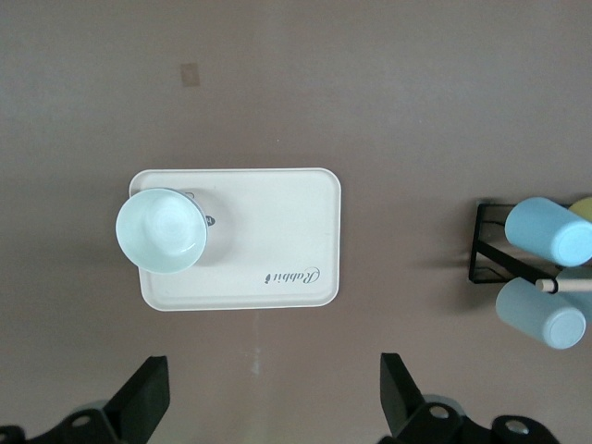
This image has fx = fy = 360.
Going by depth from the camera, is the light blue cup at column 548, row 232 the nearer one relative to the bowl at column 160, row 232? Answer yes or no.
yes

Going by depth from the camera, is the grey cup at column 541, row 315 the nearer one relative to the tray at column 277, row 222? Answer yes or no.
yes

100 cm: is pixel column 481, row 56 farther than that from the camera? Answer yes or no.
no

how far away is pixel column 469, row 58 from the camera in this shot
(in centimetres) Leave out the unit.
50.4

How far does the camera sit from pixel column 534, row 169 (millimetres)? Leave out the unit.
550

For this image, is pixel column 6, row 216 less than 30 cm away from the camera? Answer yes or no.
no

